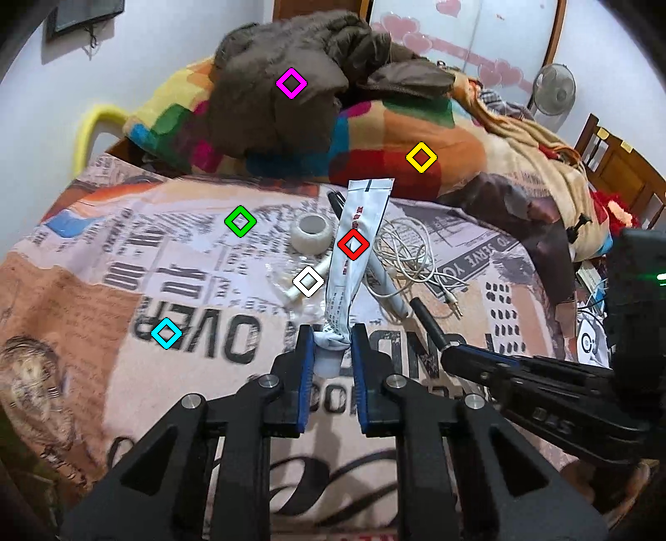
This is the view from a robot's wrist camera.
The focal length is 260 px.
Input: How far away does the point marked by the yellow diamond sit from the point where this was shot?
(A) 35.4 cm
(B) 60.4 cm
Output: A
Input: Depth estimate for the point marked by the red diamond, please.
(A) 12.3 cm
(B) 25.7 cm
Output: A
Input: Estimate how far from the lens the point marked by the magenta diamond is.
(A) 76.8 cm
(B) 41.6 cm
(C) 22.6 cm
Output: C
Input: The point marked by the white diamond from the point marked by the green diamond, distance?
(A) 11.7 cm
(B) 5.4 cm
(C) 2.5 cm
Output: A
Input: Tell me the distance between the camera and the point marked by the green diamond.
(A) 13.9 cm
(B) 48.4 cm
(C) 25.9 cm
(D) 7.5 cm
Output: C
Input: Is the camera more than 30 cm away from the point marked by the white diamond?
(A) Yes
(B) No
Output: B
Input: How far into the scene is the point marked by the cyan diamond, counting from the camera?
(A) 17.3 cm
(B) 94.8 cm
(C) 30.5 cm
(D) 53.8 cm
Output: A
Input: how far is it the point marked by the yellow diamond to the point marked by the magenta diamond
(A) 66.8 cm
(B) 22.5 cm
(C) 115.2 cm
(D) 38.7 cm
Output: B
